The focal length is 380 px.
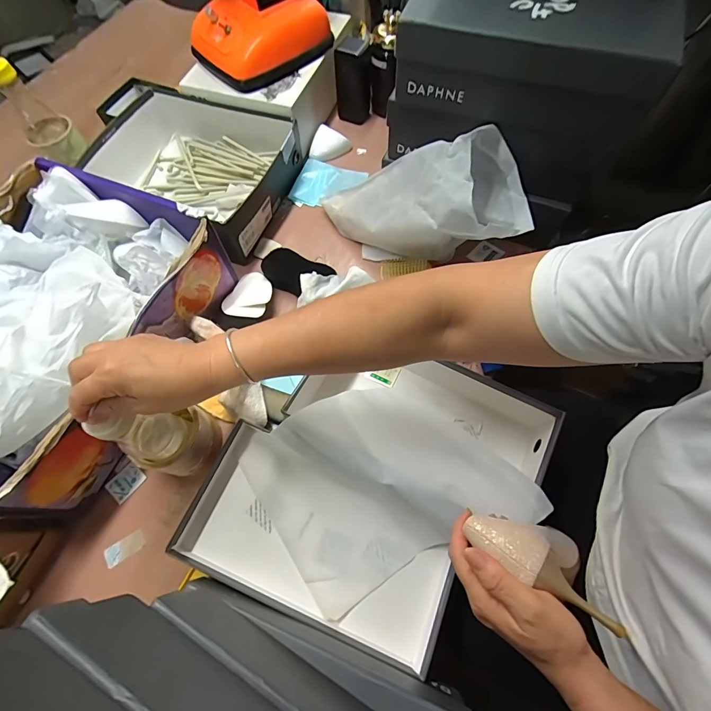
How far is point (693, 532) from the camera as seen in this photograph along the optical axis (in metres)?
0.22

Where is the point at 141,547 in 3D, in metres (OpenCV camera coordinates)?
(-0.270, 0.242, 0.477)

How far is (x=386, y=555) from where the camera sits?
1.473 feet

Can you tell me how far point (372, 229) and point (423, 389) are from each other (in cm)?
25.9

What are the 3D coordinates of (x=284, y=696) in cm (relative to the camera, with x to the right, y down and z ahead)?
(-5.1, 24.5, 27.0)

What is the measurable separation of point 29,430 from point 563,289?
504 mm

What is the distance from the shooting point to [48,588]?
1.498ft

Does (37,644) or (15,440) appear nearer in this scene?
(37,644)

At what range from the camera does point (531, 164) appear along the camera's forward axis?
1.705ft

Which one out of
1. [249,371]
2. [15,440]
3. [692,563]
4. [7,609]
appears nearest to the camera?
[692,563]

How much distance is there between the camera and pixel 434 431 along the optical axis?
17.69 inches

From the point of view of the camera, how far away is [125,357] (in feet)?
1.00

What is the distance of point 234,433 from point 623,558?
0.43m

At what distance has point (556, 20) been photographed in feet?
1.43

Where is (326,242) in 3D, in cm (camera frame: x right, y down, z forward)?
(-5.0, -19.4, 65.1)

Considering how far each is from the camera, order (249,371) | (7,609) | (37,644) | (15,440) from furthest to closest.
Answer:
(7,609), (15,440), (249,371), (37,644)

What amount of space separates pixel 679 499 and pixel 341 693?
0.31 meters

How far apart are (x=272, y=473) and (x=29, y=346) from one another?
0.957 ft

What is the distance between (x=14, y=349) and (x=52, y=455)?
12.0 cm

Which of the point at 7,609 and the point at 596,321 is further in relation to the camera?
the point at 7,609

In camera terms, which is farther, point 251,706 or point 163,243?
point 163,243

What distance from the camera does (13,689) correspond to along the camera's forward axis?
0.536 feet

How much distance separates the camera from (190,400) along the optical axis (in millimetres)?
328
